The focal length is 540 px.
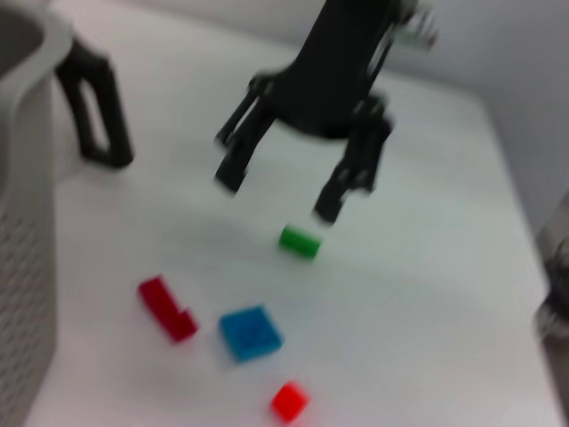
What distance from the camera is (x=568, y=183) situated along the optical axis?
2.851 ft

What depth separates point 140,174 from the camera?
0.46 meters

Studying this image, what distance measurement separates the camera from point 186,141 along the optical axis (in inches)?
20.14

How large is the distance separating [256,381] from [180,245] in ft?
0.41

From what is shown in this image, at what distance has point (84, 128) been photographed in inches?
16.33

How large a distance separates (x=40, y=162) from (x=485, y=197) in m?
0.44

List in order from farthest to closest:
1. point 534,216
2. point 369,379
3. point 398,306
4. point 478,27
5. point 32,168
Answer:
1. point 534,216
2. point 478,27
3. point 398,306
4. point 369,379
5. point 32,168

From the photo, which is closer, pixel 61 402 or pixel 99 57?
pixel 61 402

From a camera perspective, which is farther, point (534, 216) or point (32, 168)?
point (534, 216)

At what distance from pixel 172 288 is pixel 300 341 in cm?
9.5

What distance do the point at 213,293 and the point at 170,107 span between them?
25.2 centimetres

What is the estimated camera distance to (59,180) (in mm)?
434

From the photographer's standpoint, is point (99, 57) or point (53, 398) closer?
point (53, 398)

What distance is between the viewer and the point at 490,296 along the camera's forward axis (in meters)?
0.43

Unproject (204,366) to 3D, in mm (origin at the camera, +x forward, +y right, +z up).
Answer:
(330, -45, -91)

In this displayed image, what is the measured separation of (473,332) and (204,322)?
19.5cm

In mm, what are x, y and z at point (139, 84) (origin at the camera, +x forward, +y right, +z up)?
(578, -148, 141)

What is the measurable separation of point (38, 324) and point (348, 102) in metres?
0.19

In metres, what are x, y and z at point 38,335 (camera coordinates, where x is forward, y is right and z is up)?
(0.261, -0.114, -0.057)

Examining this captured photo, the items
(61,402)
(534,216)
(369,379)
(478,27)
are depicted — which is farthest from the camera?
(534,216)

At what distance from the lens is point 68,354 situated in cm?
31.9

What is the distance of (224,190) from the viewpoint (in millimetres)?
466

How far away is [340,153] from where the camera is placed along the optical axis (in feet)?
1.81
